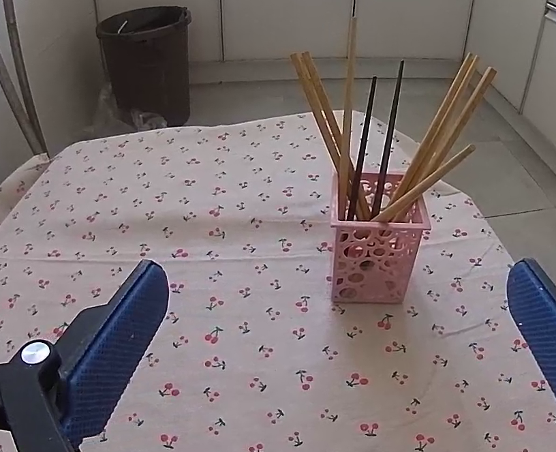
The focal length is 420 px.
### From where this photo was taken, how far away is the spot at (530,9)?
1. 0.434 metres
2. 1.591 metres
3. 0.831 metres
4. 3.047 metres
3. 0.831 metres

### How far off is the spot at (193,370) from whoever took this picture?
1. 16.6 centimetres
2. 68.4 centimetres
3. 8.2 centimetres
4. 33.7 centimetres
4. 33.7 centimetres

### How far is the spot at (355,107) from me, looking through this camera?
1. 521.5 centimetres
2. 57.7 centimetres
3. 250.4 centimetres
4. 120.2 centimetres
4. 120.2 centimetres

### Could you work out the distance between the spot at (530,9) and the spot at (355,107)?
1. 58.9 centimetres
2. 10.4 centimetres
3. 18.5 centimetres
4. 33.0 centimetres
1. 58.9 centimetres

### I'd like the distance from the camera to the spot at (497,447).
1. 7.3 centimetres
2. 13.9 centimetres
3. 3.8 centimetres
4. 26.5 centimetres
4. 26.5 centimetres

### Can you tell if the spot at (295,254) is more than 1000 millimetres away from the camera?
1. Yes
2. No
2. No

